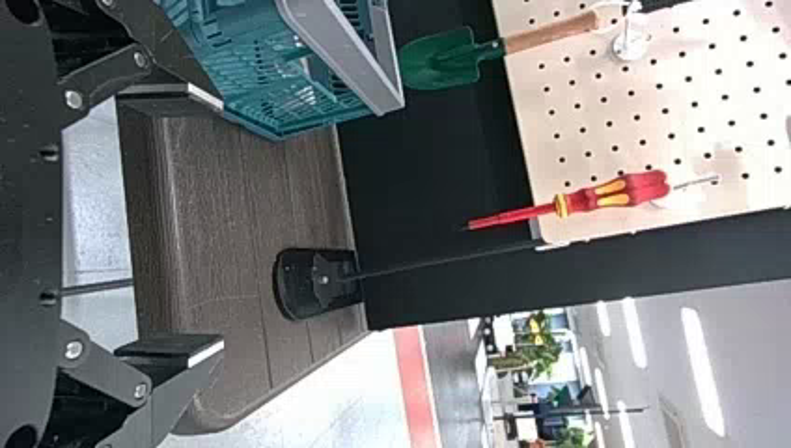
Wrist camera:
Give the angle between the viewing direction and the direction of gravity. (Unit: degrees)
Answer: 73
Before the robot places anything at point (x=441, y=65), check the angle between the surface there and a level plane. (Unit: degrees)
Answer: 89
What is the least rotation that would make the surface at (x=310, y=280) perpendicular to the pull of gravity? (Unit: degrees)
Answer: 1
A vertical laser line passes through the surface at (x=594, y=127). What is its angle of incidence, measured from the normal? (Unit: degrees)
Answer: 89
